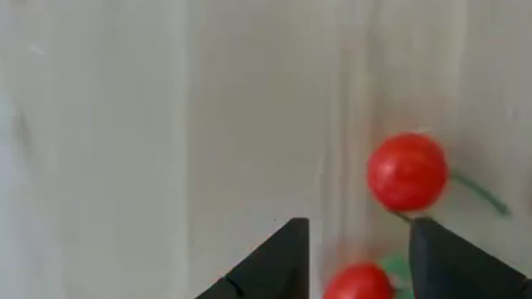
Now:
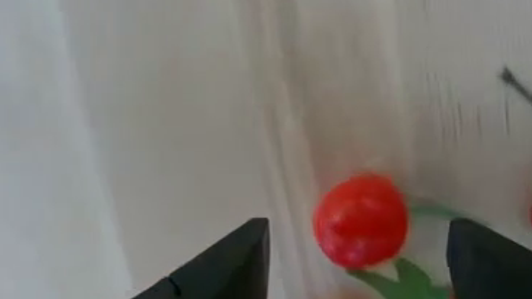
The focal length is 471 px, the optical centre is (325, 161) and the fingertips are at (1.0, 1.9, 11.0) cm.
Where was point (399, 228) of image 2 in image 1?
[438, 182]
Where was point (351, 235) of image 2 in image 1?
[397, 180]
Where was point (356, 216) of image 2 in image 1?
[404, 165]
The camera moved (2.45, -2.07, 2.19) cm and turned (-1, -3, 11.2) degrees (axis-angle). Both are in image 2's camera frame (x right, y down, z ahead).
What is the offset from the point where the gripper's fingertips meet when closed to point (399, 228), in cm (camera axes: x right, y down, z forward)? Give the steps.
Match in image 1: (438, 182)
Lens distortion: small
Corrected for the turn = (438, 182) rotated by (1, 3, -11.2) degrees = (465, 149)
Shift in y = 149 − 228 = -79 px
Pixels from centre = 149 − 161 = -12 px
Depth = (focal length × move down − pixels from centre × move ahead) ÷ shift = (471 × (-2.07) − (-12) × 2.19) ÷ (-79) = (-974.97 − (-26.28)) ÷ (-79) = -948.69 ÷ (-79) = 12.0 cm
Right of the camera = (x − centre x) × depth ÷ focal length = (399 − 325) × 12.0 ÷ 471 = 1.9 cm
Down from the camera = (y − centre y) × depth ÷ focal length = (228 − 161) × 12.0 ÷ 471 = 1.7 cm
From the fingertips = (right, down, depth) − fingertips = (1.9, 1.7, 12.0) − (1.0, 1.9, 11.0) = (0.9, -0.2, 1.0) cm
Between the fingers? maybe
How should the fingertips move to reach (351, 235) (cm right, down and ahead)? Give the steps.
Match in image 1: (397, 180)
Lens distortion: small
Corrected for the turn = (397, 180) rotated by (1, 3, -11.2) degrees = (424, 155)
Shift in y = 155 − 235 = -80 px
Pixels from centre = 155 − 161 = -6 px
Depth = (focal length × move down − pixels from centre × move ahead) ÷ shift = (471 × (-2.07) − (-6) × 2.19) ÷ (-80) = (-974.97 − (-13.14)) ÷ (-80) = -961.83 ÷ (-80) = 12.0 cm
Right of the camera = (x − centre x) × depth ÷ focal length = (351 − 325) × 12.0 ÷ 471 = 0.7 cm
Down from the camera = (y − centre y) × depth ÷ focal length = (235 − 161) × 12.0 ÷ 471 = 1.9 cm
From the fingertips = (right, down, depth) − fingertips = (0.7, 1.9, 12.0) − (1.0, 1.9, 11.0) = (-0.3, 0.0, 1.0) cm
Between the fingers? maybe
